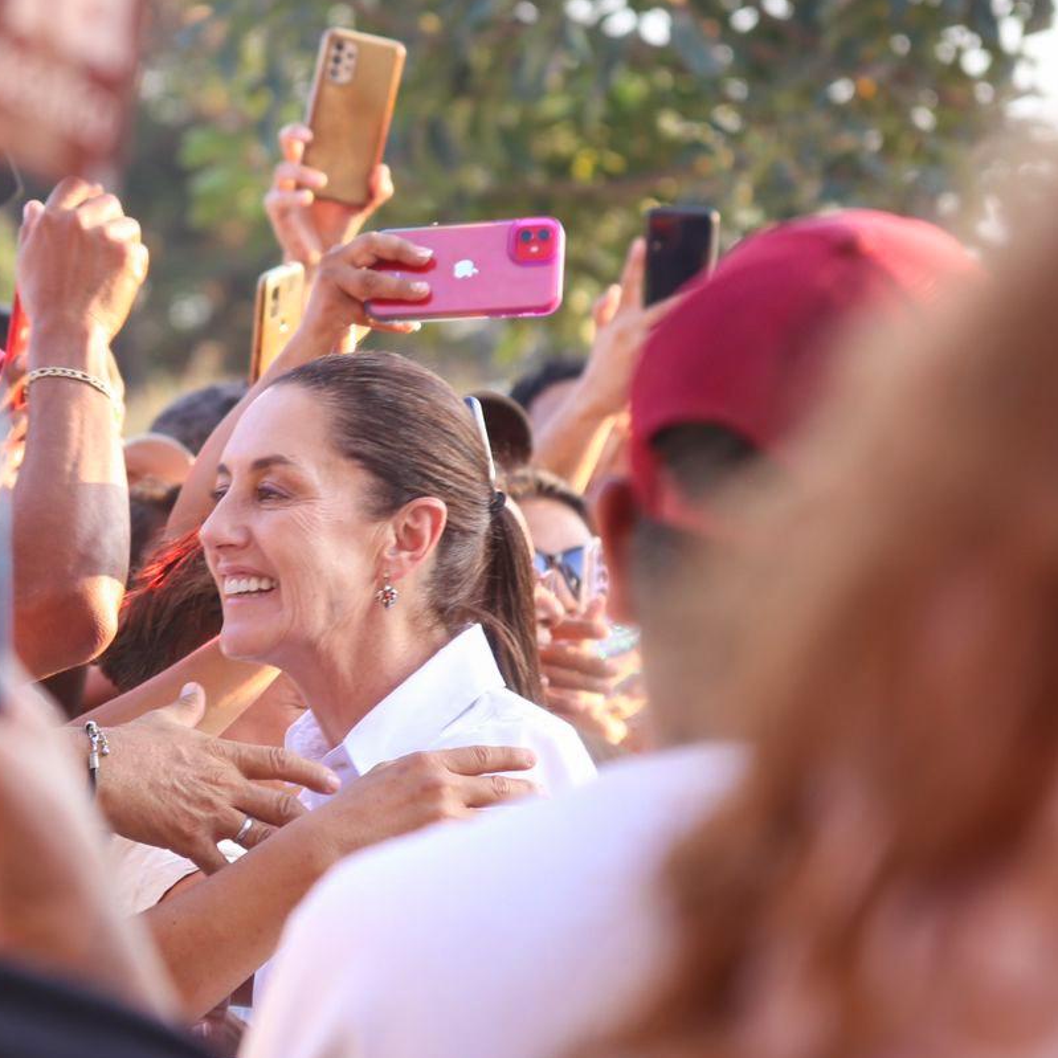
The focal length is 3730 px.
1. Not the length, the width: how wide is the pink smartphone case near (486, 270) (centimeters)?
8.0 cm
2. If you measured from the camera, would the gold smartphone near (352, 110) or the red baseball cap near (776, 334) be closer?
the red baseball cap
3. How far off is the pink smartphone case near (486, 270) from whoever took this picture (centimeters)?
311.4 cm
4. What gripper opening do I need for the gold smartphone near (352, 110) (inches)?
2.8 in
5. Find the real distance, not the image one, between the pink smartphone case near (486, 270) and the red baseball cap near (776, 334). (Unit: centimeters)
118.4 cm
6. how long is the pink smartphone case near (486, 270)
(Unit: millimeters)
170 mm
